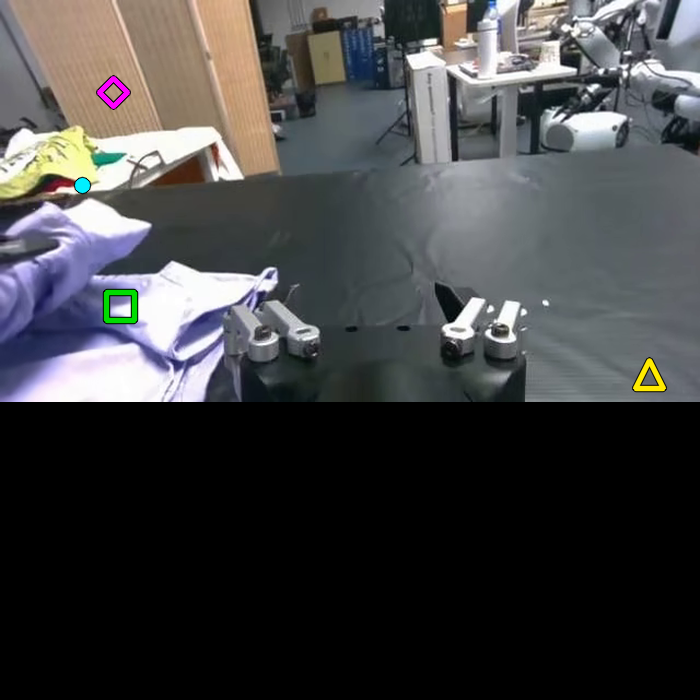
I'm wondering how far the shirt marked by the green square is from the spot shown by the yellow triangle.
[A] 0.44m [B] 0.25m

A

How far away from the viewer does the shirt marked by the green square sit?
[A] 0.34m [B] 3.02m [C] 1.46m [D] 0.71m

A

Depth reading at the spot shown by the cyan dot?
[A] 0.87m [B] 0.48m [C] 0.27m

A

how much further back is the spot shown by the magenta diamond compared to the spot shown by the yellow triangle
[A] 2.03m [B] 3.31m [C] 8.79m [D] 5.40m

A

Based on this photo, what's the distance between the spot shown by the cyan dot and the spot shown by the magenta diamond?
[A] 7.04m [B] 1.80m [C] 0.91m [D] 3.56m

B

